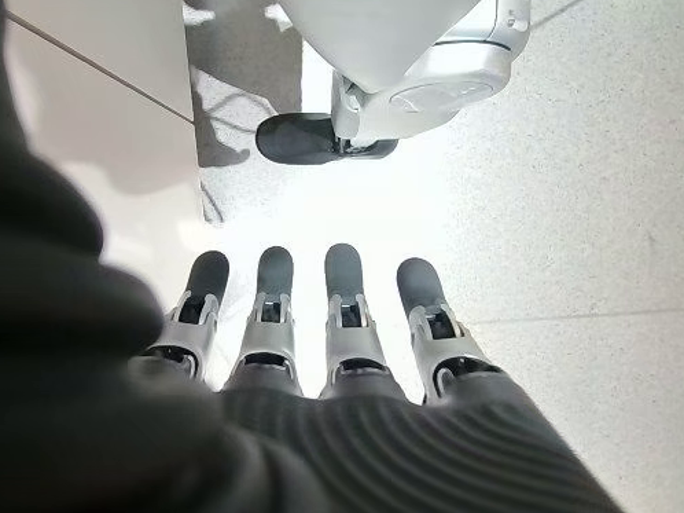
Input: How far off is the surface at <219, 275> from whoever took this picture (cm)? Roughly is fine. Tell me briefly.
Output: Measured from the camera, the surface at <219, 275> is 12 cm away.
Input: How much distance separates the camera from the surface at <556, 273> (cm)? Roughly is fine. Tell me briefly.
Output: From where the picture was taken, the surface at <556, 273> is about 61 cm away.
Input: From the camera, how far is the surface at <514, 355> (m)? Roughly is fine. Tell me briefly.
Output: The distance between the lens and the surface at <514, 355> is 0.62 m.
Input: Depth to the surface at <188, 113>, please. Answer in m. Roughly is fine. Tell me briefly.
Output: Along the camera's viewing axis, the surface at <188, 113> is 0.41 m out.
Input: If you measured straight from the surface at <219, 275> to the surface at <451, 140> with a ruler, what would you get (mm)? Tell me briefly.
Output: The surface at <219, 275> and the surface at <451, 140> are 502 mm apart.
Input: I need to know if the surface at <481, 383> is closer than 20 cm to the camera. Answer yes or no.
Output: yes
